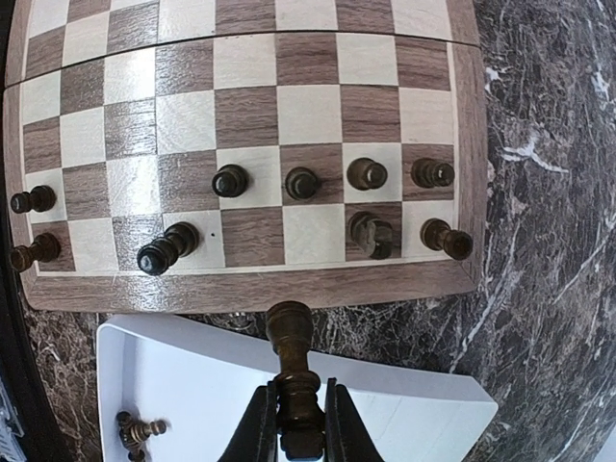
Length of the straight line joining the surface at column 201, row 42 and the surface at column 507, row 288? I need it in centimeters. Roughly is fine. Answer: 25 centimeters
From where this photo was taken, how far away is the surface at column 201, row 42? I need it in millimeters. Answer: 141 millimeters
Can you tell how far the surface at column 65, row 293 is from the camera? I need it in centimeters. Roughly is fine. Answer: 16 centimeters
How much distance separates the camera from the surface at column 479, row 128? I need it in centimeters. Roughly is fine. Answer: 16 centimeters
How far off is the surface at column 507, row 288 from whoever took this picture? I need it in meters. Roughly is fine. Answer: 0.20 meters
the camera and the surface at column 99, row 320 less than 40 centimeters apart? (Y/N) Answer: Y
